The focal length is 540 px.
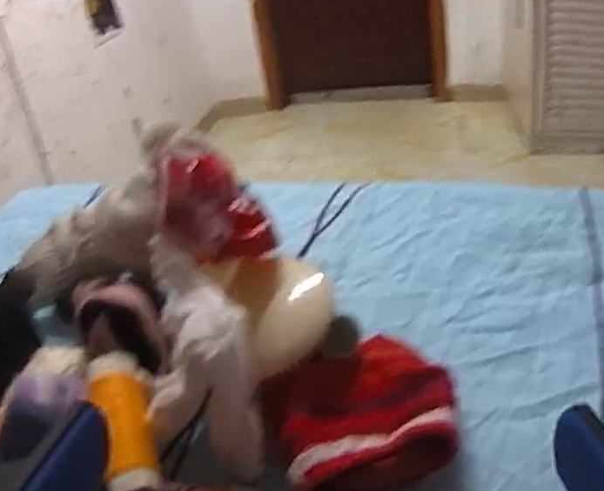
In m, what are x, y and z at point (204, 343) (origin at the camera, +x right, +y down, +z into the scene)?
(-0.030, 0.030, 0.161)

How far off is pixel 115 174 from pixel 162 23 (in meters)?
0.755

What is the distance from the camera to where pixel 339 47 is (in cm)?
244.3

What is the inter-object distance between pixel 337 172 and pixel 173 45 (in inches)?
37.33

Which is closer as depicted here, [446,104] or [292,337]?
[292,337]

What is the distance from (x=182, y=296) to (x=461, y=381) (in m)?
0.119

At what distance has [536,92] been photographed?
1.768 metres

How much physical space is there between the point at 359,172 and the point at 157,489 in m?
1.848

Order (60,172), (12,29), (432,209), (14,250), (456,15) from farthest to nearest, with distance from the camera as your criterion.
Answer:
(456,15) → (60,172) → (12,29) → (14,250) → (432,209)

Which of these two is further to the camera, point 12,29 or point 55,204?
point 12,29

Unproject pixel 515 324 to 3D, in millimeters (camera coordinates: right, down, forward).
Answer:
(99, 36, 234)

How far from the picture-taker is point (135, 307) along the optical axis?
0.208 m

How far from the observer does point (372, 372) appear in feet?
0.654

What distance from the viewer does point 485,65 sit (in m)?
2.322

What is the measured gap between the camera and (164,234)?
20.5 cm

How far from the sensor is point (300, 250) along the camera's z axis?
309 mm

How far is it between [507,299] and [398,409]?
0.098 metres

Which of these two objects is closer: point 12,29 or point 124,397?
point 124,397

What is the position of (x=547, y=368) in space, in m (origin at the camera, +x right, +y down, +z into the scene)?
(0.105, 0.052, 0.208)

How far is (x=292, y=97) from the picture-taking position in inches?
103.66

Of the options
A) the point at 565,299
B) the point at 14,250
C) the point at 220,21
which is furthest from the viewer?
the point at 220,21

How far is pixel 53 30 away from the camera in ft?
4.562

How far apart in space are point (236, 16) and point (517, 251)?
2418mm
